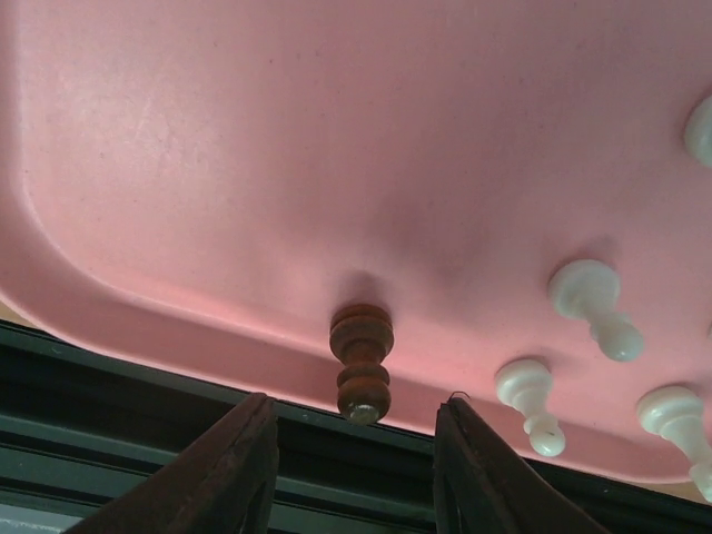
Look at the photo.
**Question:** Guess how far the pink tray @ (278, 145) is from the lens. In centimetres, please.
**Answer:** 8.6 cm

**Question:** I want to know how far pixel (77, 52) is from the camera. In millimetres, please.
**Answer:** 76 mm

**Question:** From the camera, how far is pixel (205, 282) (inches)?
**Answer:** 4.1 in

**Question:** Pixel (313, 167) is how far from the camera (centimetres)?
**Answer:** 8.9 cm

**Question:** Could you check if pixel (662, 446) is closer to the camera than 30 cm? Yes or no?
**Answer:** yes

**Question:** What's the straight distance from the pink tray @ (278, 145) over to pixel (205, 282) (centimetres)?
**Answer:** 4.0 cm

